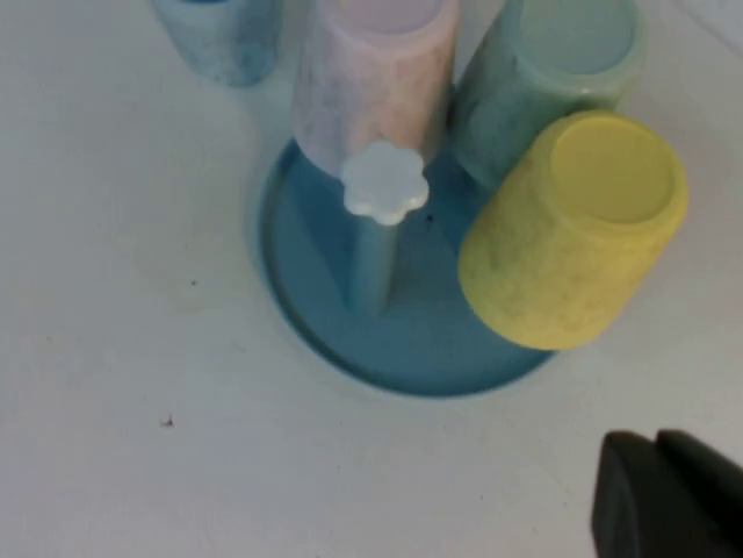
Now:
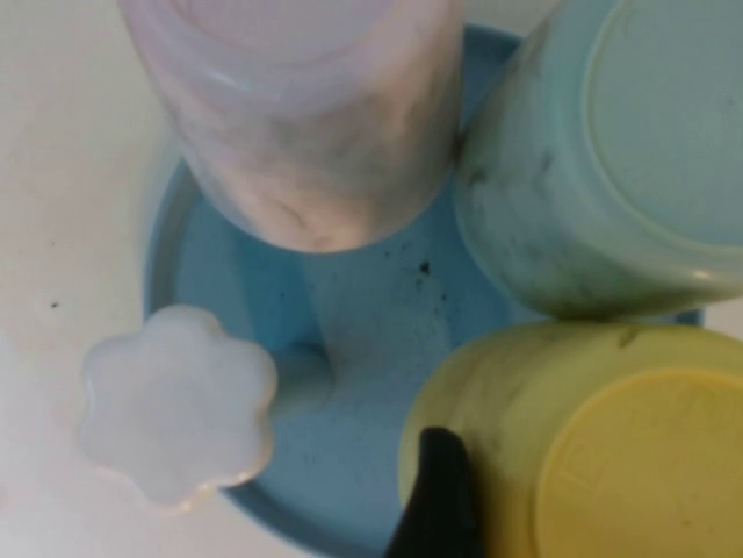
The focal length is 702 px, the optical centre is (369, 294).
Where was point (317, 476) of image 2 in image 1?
[392, 356]
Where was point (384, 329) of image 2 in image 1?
[414, 259]
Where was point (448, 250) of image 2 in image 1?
[442, 205]
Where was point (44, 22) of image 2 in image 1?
[153, 114]
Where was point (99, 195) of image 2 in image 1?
[210, 212]
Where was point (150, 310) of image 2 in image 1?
[260, 273]
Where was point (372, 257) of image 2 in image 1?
hidden
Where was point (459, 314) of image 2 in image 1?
[458, 241]
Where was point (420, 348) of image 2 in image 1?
[439, 265]
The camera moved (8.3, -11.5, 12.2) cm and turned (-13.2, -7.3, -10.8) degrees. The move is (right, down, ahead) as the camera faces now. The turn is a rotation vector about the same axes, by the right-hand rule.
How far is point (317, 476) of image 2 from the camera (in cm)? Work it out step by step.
In image 1: (392, 356)
Lens distortion: small
With the camera's turn undone = (392, 356) rotated by (13.2, 7.3, 10.8) degrees = (486, 206)
Shift in y = 206 - 476 = -270 px
Pixels from centre = 206 - 294 = -88 px
Depth = (focal length * move down - pixels from centre * move ahead) / shift = (702 * (-11.5) - (-88) * 12.2) / (-270) = (-8073 - (-1073.6)) / (-270) = -6999.4 / (-270) = 25.9 cm
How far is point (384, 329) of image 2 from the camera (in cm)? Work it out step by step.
In image 1: (414, 259)
Lens distortion: small
With the camera's turn undone = (414, 259) rotated by (13.2, 7.3, 10.8) degrees = (530, 109)
Shift in y = 109 - 329 = -220 px
Pixels from centre = 109 - 294 = -185 px
Depth = (focal length * move down - pixels from centre * move ahead) / shift = (702 * (-11.5) - (-185) * 12.2) / (-220) = (-8073 - (-2257)) / (-220) = -5816 / (-220) = 26.4 cm
